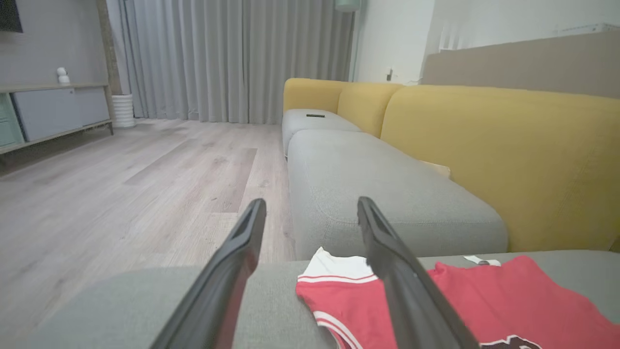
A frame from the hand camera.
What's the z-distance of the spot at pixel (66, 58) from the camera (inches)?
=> Its depth is about 83.1 inches.
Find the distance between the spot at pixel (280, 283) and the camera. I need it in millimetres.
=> About 333 millimetres from the camera.
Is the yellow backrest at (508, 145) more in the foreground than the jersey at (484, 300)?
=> No.
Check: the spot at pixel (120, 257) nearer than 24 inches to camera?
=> No.
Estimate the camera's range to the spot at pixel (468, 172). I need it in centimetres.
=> It's roughly 84.1 centimetres from the lens.
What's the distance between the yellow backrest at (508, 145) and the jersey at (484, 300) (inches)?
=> Close to 23.8 inches.
